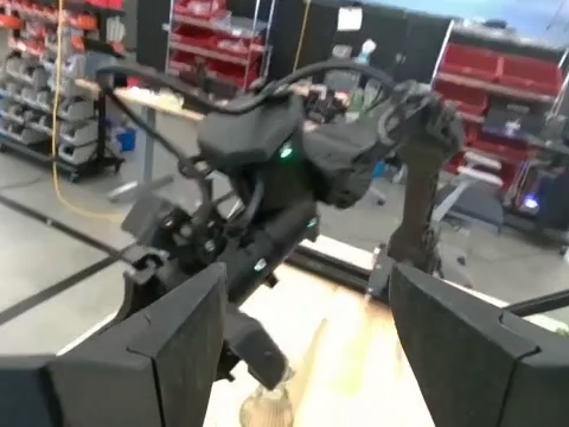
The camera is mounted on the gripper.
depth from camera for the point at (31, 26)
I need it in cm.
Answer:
approximately 276.9 cm
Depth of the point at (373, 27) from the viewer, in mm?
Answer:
approximately 4668 mm
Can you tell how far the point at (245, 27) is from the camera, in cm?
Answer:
approximately 508.5 cm
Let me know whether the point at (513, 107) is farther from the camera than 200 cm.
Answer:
yes
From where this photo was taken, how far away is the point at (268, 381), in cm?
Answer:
approximately 22.7 cm
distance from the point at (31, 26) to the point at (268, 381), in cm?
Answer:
approximately 347.3 cm
